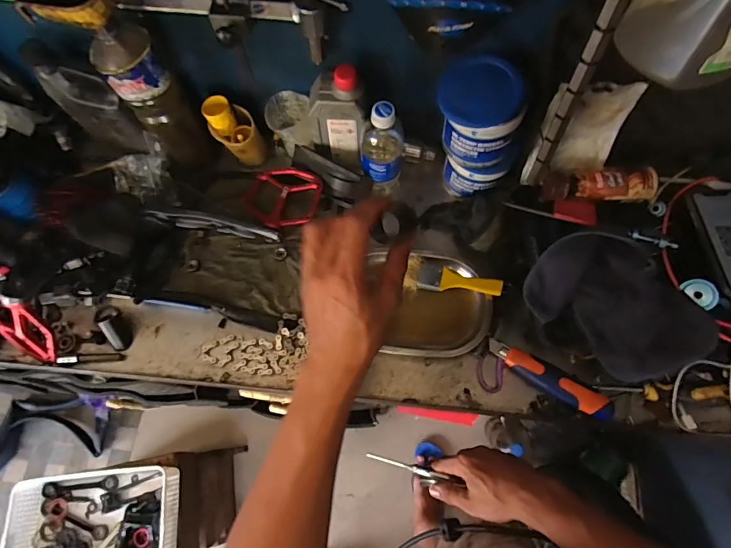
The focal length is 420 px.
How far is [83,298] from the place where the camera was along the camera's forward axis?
2.002 ft

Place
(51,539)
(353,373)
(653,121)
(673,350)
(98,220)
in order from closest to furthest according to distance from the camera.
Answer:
(353,373) < (673,350) < (653,121) < (98,220) < (51,539)

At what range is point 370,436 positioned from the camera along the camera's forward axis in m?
1.319

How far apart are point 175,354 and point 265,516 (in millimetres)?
348

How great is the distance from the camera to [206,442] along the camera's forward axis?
4.730 ft

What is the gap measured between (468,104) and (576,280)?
259mm

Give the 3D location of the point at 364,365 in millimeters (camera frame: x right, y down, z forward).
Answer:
(-1, 75, 344)

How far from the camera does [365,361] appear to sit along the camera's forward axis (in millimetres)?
343

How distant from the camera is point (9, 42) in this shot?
0.601 metres

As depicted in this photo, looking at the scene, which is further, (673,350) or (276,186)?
(276,186)

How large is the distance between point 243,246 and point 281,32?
1.007 ft

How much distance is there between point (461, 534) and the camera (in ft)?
2.370

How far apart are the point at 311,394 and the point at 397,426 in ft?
3.532

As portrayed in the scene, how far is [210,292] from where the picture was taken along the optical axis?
2.049 ft

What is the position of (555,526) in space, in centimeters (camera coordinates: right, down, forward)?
(20.1, 26.7, 44.1)

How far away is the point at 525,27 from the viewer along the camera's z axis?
0.502m

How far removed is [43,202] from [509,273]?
695mm

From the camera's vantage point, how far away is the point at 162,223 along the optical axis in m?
0.638

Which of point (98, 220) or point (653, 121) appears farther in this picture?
point (98, 220)

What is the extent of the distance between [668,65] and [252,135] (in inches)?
21.43

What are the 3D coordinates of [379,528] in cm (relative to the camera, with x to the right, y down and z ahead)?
(4.4, 76.1, 124.7)

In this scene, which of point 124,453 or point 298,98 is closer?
point 298,98

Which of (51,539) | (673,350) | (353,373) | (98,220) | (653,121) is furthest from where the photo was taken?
(51,539)
